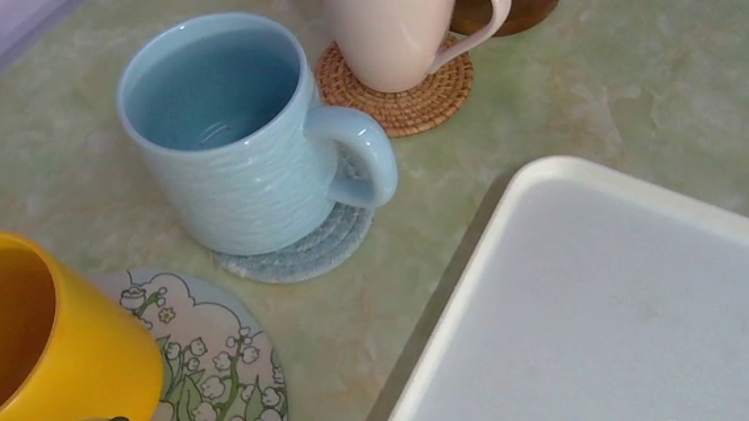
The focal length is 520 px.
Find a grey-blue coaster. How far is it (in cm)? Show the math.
Position in the image: (303, 246)
Edges: (237, 276), (372, 222)
Span in the image = √((372 − 237)² + (276 − 222)²) = 145 px
Real span ≈ 8.2 cm
Depth = focal length × real span ÷ span in the image = 520 × 8.2 ÷ 145 = 29.4 cm
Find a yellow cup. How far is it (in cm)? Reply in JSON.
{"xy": [20, 332], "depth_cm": 24.5}
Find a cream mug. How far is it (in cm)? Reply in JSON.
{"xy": [395, 3], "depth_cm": 26.7}
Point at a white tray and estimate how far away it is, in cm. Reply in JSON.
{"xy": [639, 371], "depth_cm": 25.3}
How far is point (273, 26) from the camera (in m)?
0.250
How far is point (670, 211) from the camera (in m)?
0.289
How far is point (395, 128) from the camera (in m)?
0.330
